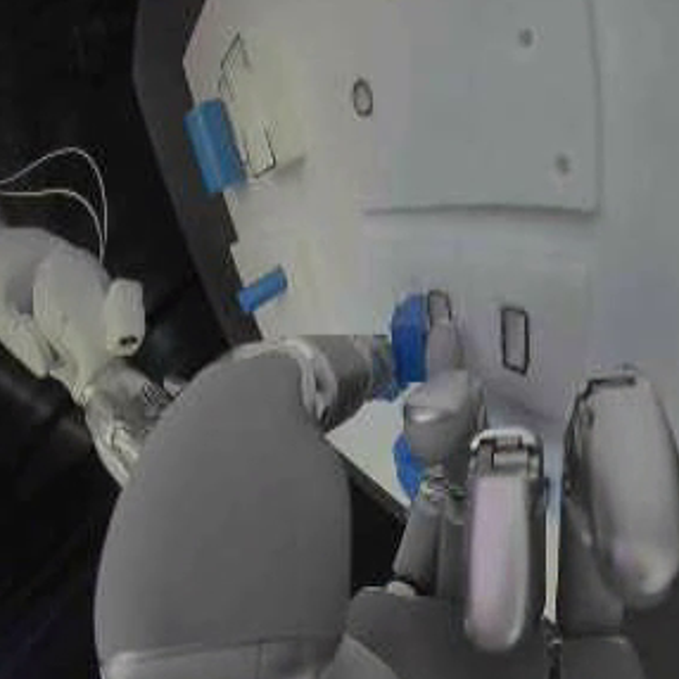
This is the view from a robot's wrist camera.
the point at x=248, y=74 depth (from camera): 17.0 centimeters.
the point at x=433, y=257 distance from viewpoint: 13.9 centimeters.
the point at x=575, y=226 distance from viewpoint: 8.4 centimeters.
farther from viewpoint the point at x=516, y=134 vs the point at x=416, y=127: The point at x=416, y=127.
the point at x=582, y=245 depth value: 8.4 centimeters.
